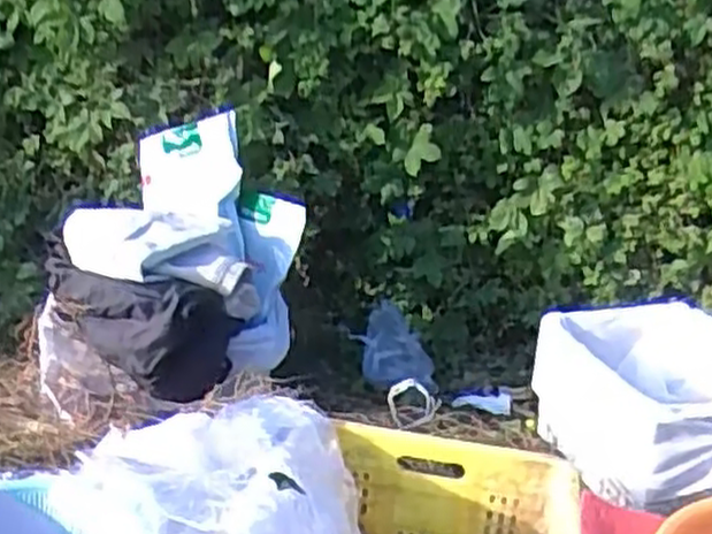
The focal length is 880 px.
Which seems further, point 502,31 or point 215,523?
point 502,31

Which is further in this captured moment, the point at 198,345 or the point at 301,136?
the point at 301,136

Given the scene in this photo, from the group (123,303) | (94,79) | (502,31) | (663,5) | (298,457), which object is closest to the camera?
(298,457)

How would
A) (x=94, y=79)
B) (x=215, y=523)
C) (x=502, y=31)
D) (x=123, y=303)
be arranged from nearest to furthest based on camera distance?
(x=215, y=523)
(x=123, y=303)
(x=94, y=79)
(x=502, y=31)

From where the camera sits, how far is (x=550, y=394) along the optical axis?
5.417 feet

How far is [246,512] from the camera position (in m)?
0.939

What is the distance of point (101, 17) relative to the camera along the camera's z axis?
1.786 m

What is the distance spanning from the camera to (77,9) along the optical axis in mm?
1782

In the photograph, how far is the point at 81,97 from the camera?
186.1 cm

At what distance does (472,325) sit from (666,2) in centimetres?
95.6

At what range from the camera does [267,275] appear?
1646 mm

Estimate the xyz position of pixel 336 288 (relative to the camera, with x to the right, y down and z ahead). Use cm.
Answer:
(-4.9, 5.3, 218.5)

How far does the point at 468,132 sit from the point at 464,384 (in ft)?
2.041

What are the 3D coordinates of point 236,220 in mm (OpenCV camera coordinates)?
(-228, -88, 1668)

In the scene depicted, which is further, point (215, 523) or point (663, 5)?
point (663, 5)

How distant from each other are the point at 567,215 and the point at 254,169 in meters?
0.789

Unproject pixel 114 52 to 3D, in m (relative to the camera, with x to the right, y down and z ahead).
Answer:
(-0.499, -0.443, 1.819)

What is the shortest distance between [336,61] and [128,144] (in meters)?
0.504

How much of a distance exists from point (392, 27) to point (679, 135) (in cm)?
82.6

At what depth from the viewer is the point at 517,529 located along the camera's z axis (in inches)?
44.32

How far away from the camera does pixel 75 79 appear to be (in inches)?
72.85

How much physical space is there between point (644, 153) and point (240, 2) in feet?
3.692

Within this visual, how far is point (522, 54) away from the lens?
7.080ft
